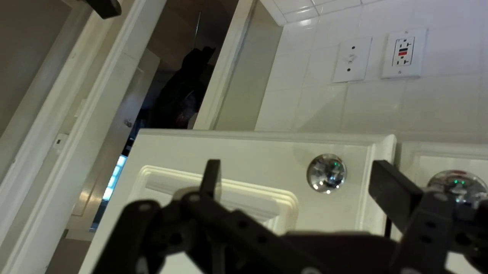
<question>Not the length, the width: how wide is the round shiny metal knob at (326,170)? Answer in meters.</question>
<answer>Close to 0.031 meters.</answer>
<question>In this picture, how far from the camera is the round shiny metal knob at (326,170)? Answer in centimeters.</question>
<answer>Roughly 21.3 centimeters from the viewpoint.</answer>
